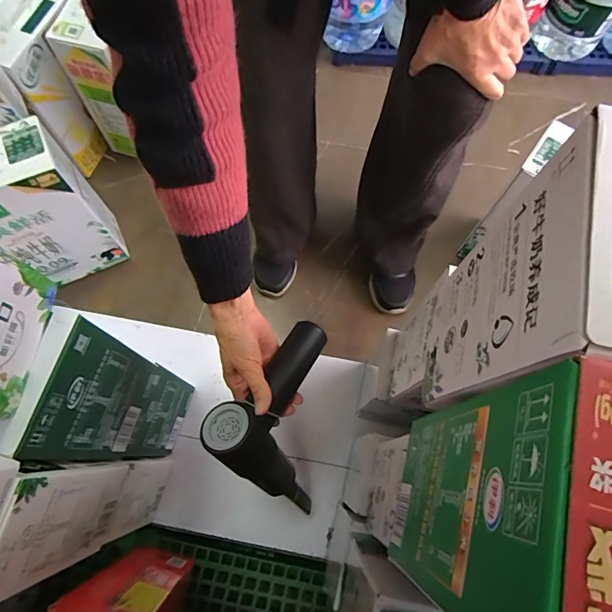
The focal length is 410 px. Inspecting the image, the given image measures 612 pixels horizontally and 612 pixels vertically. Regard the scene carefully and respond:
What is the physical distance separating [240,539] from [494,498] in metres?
0.630

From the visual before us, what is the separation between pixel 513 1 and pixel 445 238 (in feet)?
1.889

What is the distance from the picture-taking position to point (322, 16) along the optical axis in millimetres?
539

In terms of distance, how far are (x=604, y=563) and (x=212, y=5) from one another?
34.3 centimetres

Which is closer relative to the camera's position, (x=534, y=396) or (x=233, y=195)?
(x=534, y=396)

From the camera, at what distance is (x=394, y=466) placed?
421mm

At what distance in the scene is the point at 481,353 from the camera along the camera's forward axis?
23.7cm

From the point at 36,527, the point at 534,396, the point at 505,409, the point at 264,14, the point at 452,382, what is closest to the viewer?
the point at 534,396

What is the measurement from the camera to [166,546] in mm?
640

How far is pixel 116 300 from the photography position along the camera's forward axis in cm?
92.9

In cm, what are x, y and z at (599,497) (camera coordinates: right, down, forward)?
(9.3, 6.1, 12.7)

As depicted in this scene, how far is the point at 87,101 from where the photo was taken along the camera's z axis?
886mm

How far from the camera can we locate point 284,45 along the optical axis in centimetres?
50.5

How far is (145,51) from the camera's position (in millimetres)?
277

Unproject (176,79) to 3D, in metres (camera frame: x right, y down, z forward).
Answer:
(-0.089, -0.154, 0.294)

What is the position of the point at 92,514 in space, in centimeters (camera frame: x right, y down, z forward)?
(-23.9, 23.3, 44.7)

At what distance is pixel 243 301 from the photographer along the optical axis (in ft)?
1.481

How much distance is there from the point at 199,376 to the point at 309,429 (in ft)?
0.737

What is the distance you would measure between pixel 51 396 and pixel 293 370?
9.41 inches

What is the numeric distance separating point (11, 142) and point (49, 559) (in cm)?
64.2

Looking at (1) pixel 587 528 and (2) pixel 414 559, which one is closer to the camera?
(1) pixel 587 528

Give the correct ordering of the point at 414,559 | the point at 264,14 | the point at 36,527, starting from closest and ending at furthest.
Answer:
the point at 414,559, the point at 36,527, the point at 264,14

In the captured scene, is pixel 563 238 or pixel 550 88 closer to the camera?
pixel 563 238
